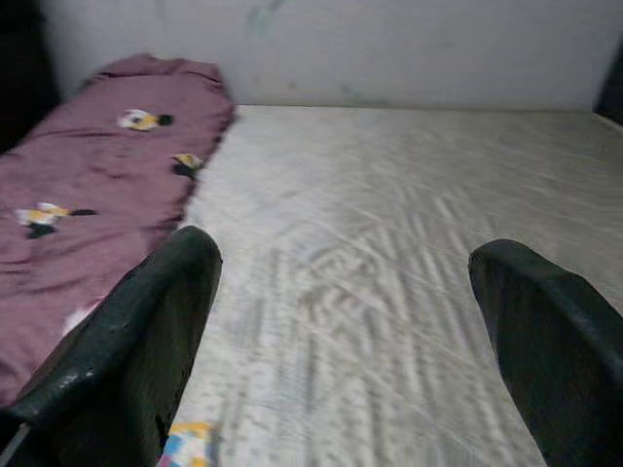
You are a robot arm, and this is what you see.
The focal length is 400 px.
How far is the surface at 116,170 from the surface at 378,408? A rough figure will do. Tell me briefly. Roughly 28 inches.
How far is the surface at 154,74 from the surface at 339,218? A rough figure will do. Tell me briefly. Roughly 33 inches.
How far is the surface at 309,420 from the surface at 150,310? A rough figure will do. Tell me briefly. Roughly 16 inches.
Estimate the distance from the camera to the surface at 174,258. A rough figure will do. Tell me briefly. Somewhere near 3 inches.
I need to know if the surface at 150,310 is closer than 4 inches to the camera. yes
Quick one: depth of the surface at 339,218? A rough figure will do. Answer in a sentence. It's about 30 inches away.
